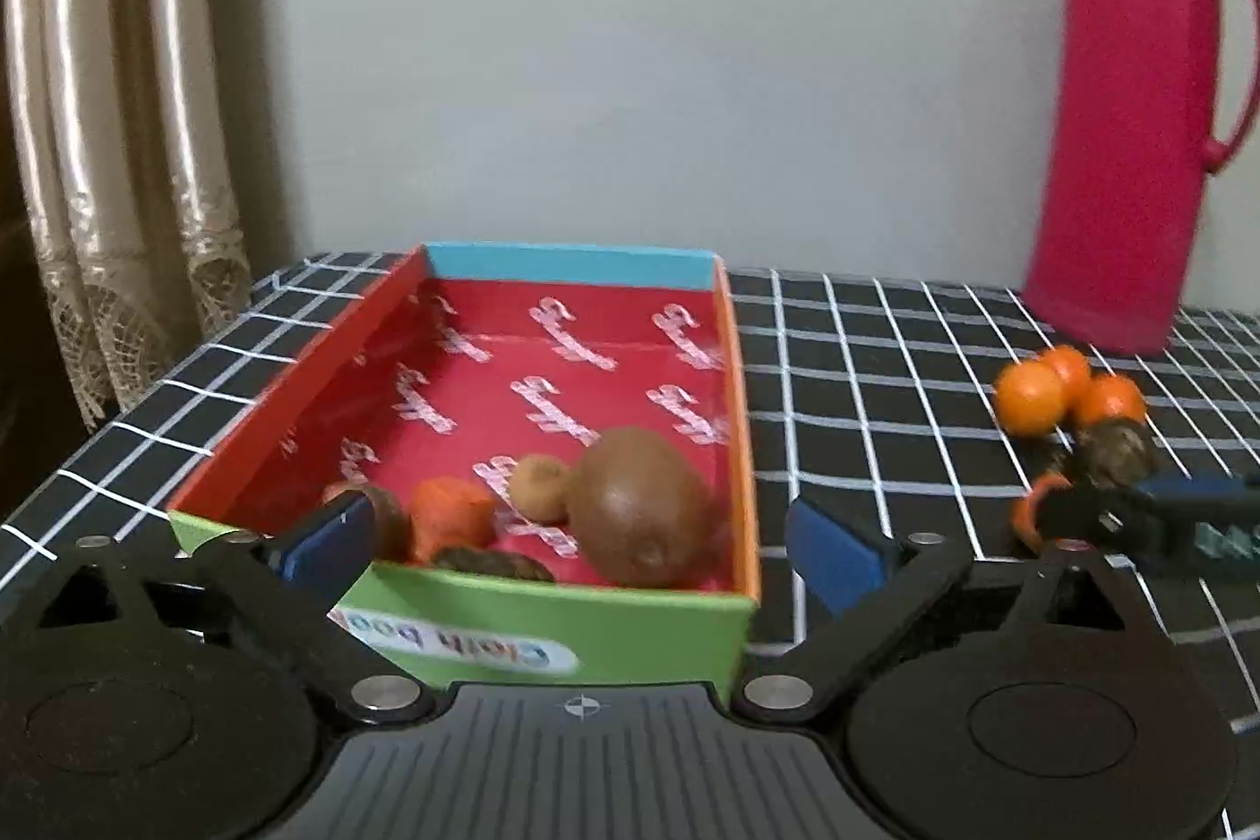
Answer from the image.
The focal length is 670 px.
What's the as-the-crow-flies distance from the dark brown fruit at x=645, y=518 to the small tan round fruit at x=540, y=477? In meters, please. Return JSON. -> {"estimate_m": 0.056}
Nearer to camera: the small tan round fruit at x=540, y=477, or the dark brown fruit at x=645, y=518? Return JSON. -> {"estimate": "dark brown fruit"}
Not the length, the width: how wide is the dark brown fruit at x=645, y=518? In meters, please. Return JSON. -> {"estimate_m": 0.057}
